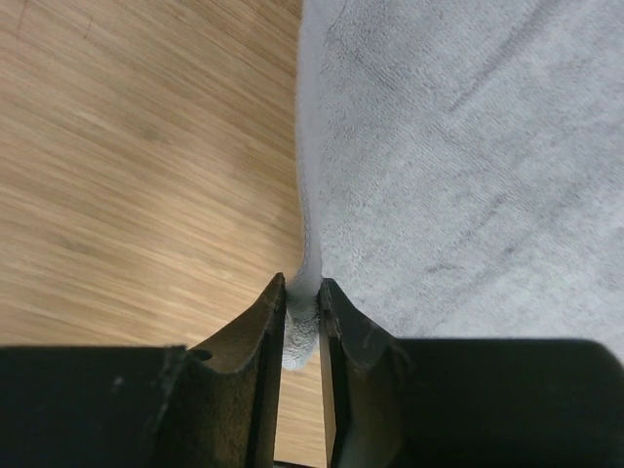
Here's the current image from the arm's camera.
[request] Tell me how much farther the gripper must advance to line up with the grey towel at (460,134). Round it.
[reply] 6 centimeters
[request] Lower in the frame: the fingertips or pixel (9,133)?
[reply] the fingertips
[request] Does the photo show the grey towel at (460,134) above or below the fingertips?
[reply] above
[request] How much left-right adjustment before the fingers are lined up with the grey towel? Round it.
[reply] 7 centimeters right
